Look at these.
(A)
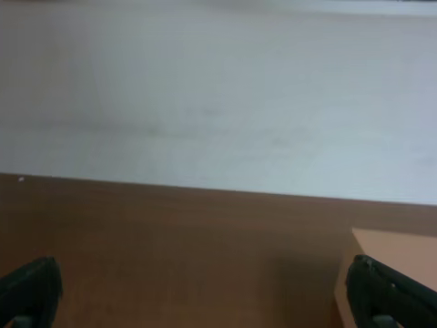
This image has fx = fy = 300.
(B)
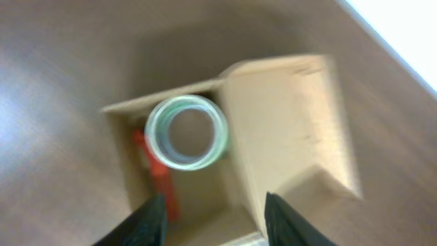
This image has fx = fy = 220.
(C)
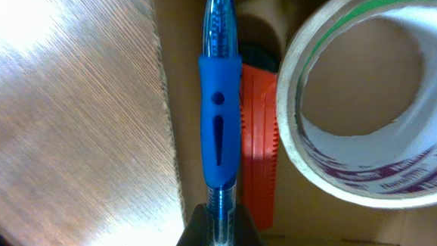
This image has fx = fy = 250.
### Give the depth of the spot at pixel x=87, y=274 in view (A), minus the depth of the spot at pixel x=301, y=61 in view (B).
3.3 inches

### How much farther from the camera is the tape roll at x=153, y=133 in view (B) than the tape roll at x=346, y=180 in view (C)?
6.0 inches

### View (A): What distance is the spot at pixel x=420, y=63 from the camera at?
21.5 inches

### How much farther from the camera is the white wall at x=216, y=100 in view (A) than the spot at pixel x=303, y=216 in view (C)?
15.6 inches

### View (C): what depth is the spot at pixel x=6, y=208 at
10.4 inches

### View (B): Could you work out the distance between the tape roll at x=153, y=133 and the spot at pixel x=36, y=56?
8.7 inches

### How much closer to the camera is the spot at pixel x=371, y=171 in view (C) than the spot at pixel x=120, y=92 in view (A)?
18.5 inches

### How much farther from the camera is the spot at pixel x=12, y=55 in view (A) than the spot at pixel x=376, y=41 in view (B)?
7.6 inches

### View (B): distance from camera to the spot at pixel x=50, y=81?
12.6 inches

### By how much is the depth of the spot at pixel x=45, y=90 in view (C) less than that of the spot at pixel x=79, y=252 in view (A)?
8.4 inches

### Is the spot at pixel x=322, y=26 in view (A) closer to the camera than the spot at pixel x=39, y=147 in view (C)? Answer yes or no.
No

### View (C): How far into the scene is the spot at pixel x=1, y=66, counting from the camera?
7.9 inches

